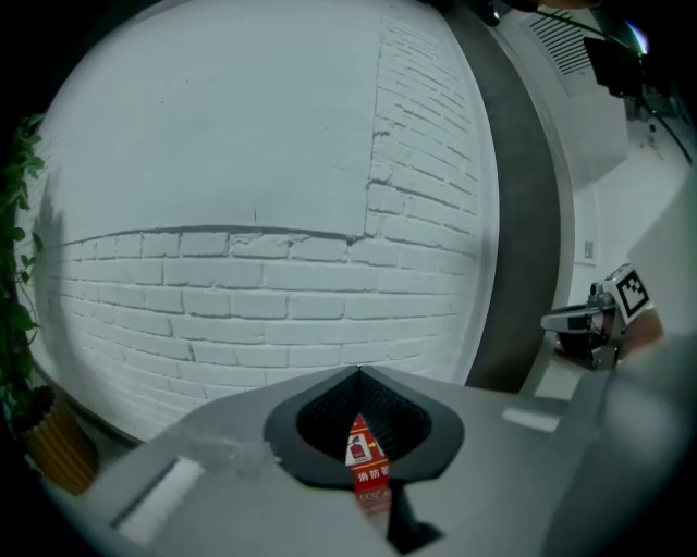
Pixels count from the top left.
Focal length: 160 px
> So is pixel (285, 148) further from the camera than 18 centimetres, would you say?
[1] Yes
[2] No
1
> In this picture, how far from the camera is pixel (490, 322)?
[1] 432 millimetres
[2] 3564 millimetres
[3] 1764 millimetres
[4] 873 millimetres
1
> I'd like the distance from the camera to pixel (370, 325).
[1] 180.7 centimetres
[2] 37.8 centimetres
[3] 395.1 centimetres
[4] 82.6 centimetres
2
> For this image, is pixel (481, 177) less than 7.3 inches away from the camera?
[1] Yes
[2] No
2
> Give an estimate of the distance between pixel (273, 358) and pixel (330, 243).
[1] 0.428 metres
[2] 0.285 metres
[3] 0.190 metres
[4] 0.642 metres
2
